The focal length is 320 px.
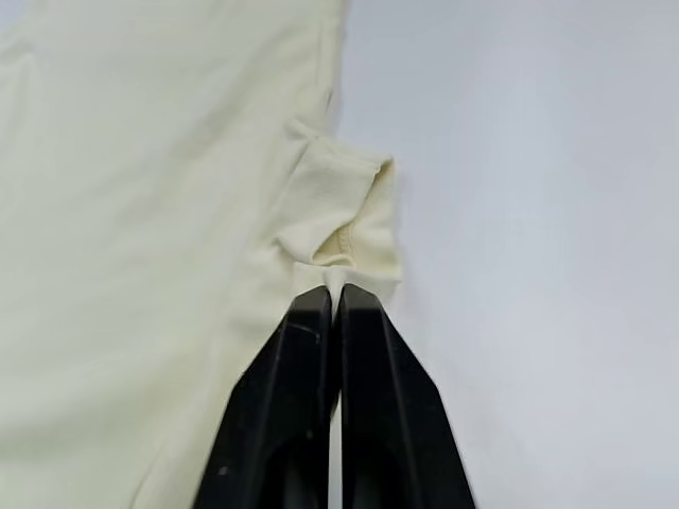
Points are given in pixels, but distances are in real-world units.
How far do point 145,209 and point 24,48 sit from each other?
0.816 ft

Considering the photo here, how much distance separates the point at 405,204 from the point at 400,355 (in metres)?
0.117

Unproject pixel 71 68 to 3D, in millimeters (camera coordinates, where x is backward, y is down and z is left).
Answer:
(-260, -167, 219)

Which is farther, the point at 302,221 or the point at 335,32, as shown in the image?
the point at 335,32

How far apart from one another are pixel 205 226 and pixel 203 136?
0.212ft

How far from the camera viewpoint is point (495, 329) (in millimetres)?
142

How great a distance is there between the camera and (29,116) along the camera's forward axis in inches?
9.77

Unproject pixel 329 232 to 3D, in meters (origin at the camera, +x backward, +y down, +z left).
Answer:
(-0.150, -0.018, 0.004)

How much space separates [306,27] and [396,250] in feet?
0.588

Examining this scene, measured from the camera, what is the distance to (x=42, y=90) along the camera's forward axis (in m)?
0.255

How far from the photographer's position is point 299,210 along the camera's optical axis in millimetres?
160

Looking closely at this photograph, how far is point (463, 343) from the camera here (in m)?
0.143

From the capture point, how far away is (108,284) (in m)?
0.185

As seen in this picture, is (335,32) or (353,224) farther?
(335,32)

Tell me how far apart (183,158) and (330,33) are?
0.130m

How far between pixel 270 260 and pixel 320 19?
0.602ft

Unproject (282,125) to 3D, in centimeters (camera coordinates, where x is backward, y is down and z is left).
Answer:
(-19.2, -8.7, 3.3)

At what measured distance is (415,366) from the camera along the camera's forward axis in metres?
0.065

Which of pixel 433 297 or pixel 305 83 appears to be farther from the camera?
pixel 305 83

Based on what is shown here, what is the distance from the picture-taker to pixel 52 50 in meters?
0.272

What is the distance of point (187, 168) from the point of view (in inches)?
7.91
